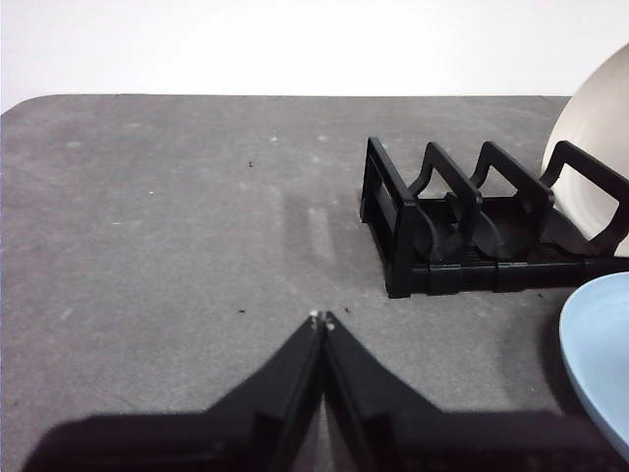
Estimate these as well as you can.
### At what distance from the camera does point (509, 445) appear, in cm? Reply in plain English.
Point (509, 445) sits 5 cm from the camera.

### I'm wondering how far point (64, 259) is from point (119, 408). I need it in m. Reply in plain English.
Measured point to point, point (119, 408) and point (64, 259) are 0.16 m apart.

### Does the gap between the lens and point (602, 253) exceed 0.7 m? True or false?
false

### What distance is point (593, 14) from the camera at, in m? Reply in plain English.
The depth of point (593, 14) is 0.74 m.

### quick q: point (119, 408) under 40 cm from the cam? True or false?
true

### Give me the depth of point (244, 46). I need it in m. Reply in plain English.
The distance between the lens and point (244, 46) is 0.71 m.

